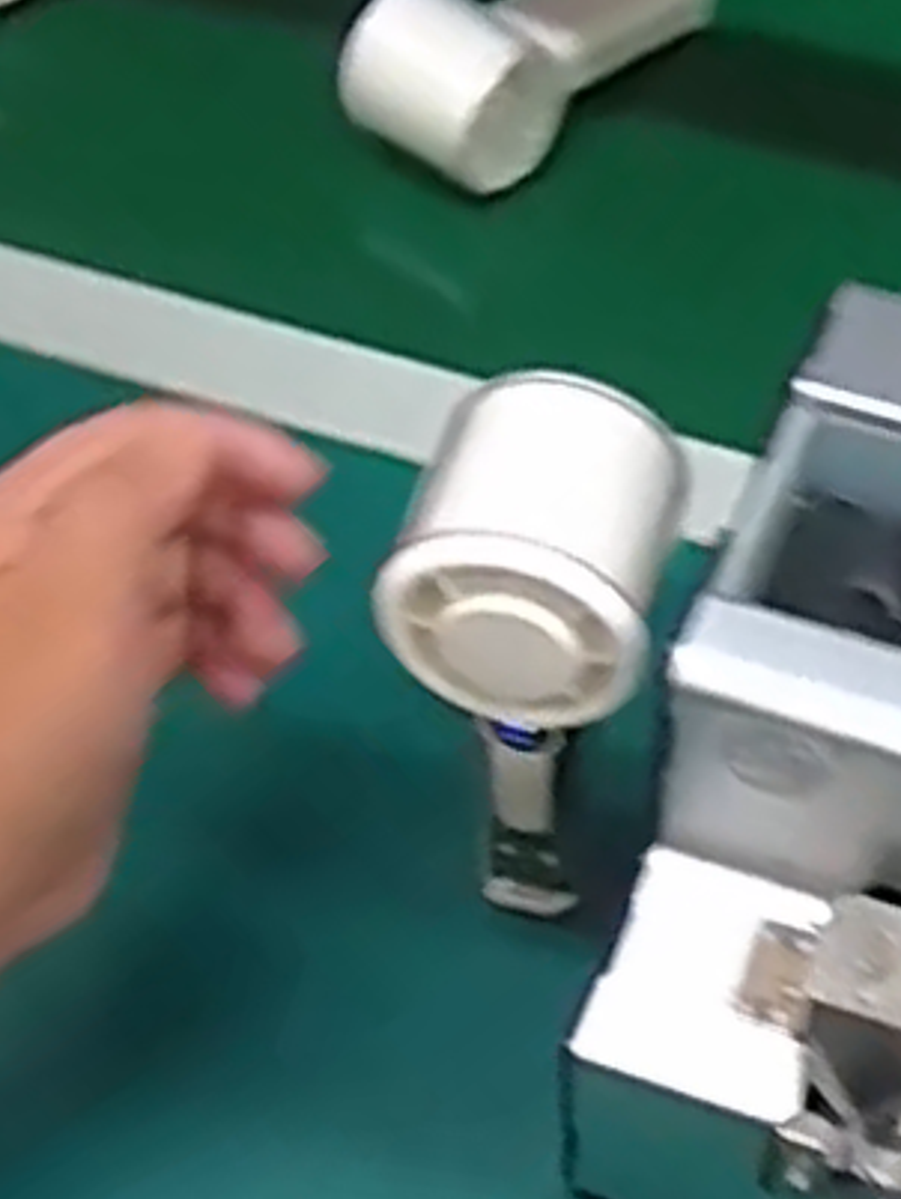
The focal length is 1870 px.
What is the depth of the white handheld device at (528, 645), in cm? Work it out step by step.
Endpoints: (635, 400), (487, 900)
True size ≈ 12.7 cm
Apparent size = sqrt((635 - 487)^2 + (900 - 400)^2) = 521 px
Depth = focal length * true size / apparent size = 1870 * 12.7 / 521 = 45.6 cm
